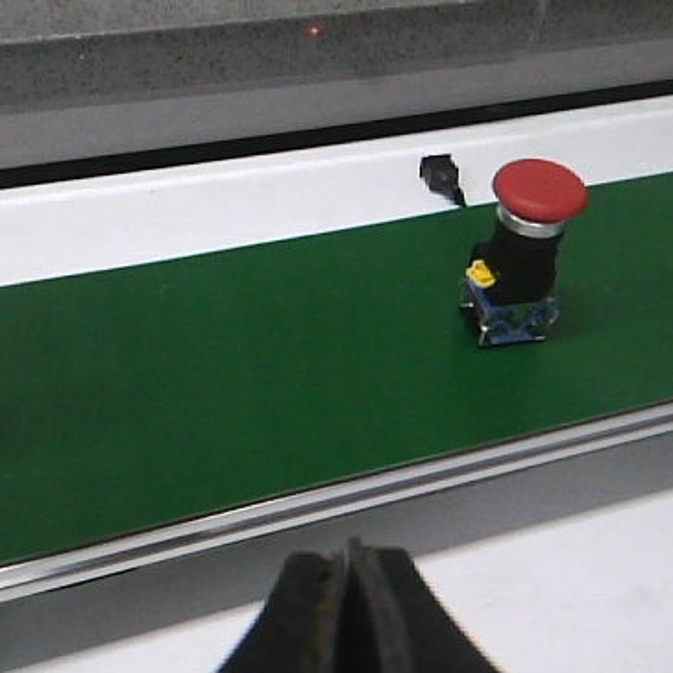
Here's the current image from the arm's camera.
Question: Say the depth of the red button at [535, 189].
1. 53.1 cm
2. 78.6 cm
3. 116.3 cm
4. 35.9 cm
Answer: 4

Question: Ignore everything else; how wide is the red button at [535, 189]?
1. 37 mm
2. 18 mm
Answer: 1

